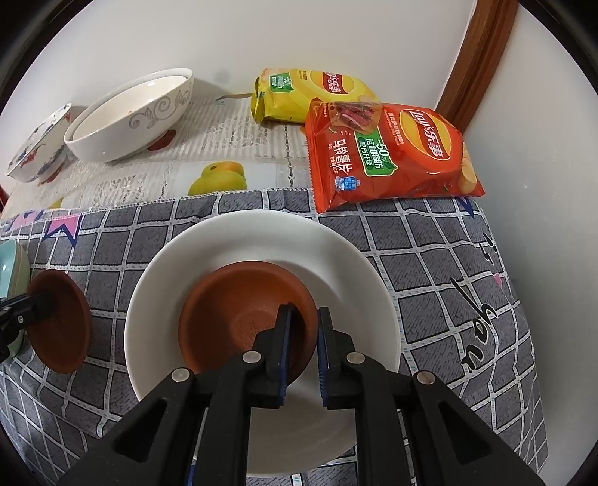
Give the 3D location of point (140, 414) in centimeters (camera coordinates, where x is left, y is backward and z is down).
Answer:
(4.9, -4.3, 4.8)

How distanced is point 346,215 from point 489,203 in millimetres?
329

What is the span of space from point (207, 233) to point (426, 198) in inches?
8.57

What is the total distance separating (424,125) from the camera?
0.180 m

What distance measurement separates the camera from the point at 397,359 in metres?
0.086

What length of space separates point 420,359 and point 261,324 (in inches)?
4.22

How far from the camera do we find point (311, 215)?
187 millimetres

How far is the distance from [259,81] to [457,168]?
0.884ft

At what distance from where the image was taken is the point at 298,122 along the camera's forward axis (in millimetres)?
251

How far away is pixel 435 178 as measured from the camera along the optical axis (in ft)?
0.586

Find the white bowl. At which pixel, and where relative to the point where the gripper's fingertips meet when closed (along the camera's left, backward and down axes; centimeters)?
(261, 232), offset (2.3, 1.3, -4.8)

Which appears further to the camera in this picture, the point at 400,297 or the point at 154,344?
the point at 400,297

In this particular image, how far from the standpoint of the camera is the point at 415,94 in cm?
32.4

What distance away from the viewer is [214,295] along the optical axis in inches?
4.45

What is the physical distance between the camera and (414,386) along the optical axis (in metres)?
0.061

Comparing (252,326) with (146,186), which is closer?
(252,326)

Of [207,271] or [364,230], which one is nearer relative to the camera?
[207,271]

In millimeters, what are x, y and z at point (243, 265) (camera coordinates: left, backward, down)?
(31, -115, 6)
